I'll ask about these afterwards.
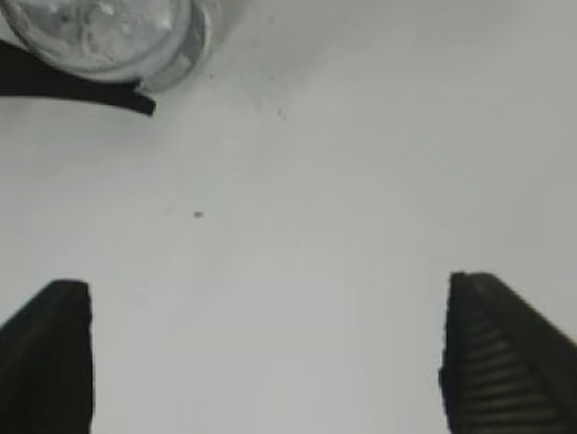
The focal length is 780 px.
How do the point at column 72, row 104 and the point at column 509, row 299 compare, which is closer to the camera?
the point at column 509, row 299
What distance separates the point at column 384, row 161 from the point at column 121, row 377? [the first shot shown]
approx 16.2 cm
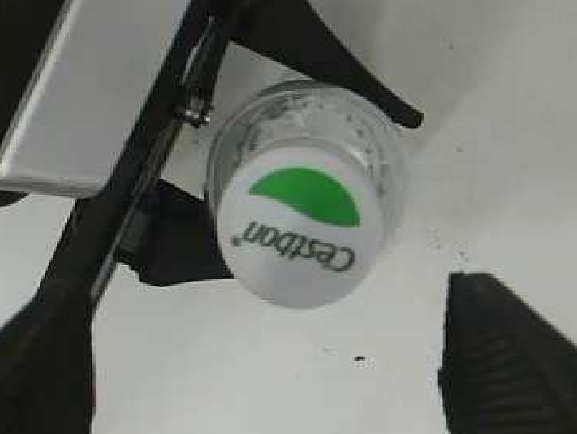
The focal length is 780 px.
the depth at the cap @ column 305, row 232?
The camera is 14.7 cm from the cap @ column 305, row 232.
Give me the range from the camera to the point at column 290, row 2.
23.2 cm from the camera.
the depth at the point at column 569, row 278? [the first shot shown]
Estimated at 37.2 cm.
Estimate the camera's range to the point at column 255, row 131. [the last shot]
I'd say 20.5 cm.
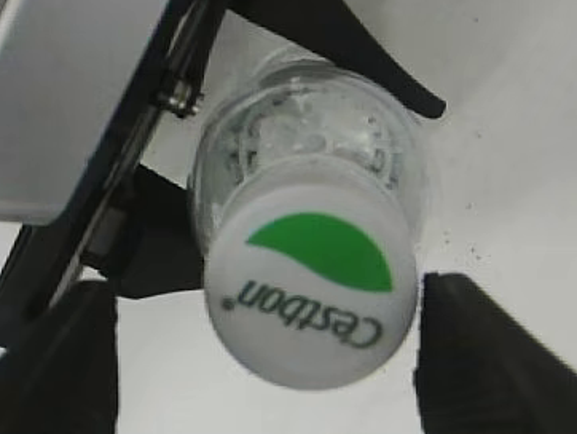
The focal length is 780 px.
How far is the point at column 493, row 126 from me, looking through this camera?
28.0 cm from the camera.
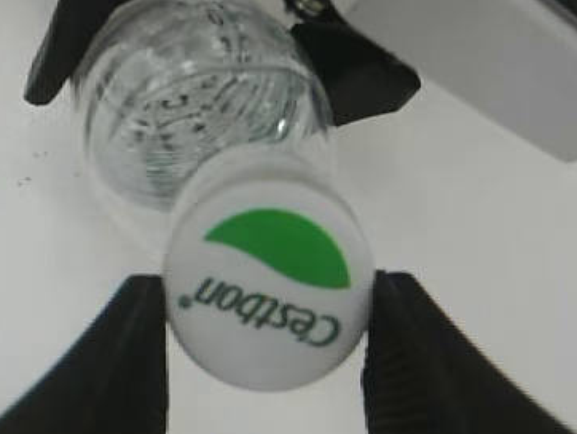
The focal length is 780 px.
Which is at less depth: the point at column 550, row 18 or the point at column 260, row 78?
The point at column 550, row 18 is in front.
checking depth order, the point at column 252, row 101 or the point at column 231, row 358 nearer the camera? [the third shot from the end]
It's the point at column 252, row 101.
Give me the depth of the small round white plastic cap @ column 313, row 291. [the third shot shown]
It's roughly 11.3 cm from the lens.
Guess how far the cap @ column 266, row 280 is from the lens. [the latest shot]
Looks like 11.3 cm.
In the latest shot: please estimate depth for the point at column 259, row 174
About 11.6 cm.
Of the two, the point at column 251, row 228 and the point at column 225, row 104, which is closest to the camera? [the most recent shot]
The nearer one is the point at column 251, row 228.
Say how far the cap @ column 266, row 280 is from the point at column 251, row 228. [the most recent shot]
Looks like 0.8 cm.
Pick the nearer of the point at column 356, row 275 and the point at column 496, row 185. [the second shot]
The point at column 356, row 275 is closer.
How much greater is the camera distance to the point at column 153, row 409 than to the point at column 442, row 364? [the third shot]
Around 20.4 cm deeper.
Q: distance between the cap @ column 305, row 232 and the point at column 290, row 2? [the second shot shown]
10.8 cm or so.
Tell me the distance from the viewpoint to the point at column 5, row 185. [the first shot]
About 36.9 cm from the camera.
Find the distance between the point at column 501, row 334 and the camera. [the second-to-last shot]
It's roughly 9.8 cm from the lens.
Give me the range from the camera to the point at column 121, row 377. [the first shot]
Looks like 37.8 cm.
